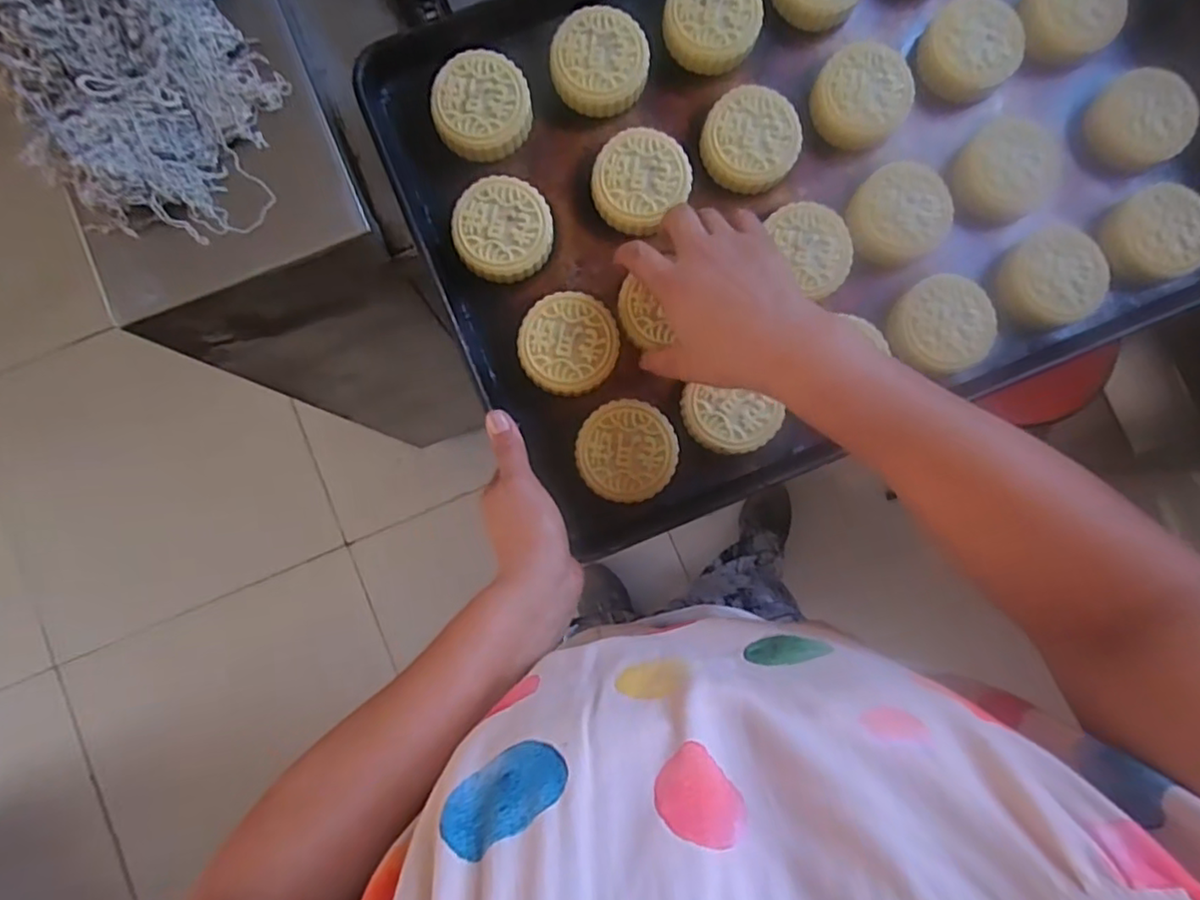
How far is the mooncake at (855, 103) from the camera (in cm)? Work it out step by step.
Edge pixels: (862, 41), (862, 151)
True span ≈ 8.3 cm
Span in the image = 151 - 41 = 110 px
Focal length ≈ 650 px
Distance from the camera = focal length · true span / span in the image = 650 · 8.3 / 110 = 49.0 cm
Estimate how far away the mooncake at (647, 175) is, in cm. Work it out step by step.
Edge pixels: (641, 127), (641, 237)
True span ≈ 8.1 cm
Span in the image = 237 - 127 = 110 px
Distance from the camera = focal length · true span / span in the image = 650 · 8.1 / 110 = 47.9 cm
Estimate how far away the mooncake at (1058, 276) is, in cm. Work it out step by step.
Edge pixels: (993, 278), (1110, 278)
True span ≈ 8.5 cm
Span in the image = 1110 - 993 = 117 px
Distance from the camera = focal length · true span / span in the image = 650 · 8.5 / 117 = 47.2 cm
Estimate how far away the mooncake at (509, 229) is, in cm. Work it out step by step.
Edge pixels: (502, 175), (502, 283)
True span ≈ 7.8 cm
Span in the image = 283 - 175 = 108 px
Distance from the camera = focal length · true span / span in the image = 650 · 7.8 / 108 = 46.9 cm
